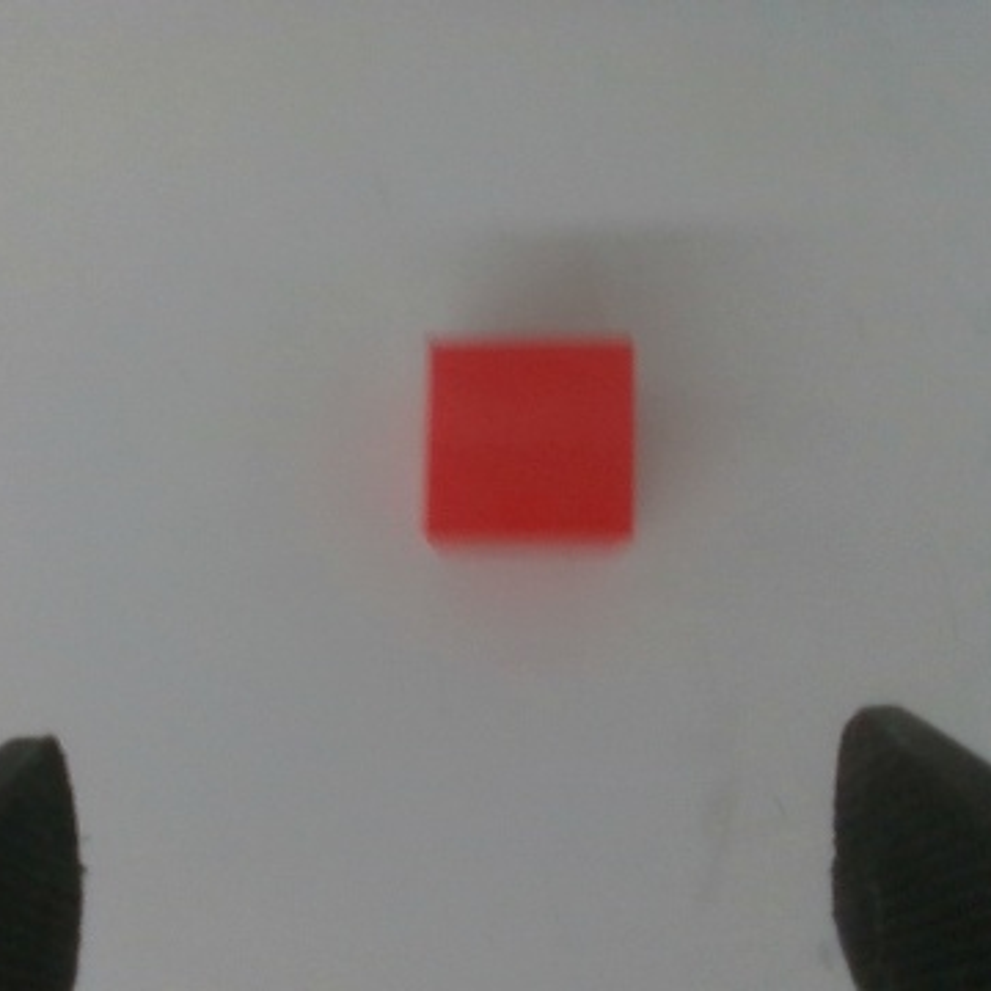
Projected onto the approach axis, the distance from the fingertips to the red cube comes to 0.18 metres.
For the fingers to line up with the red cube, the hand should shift 0.02 metres right.
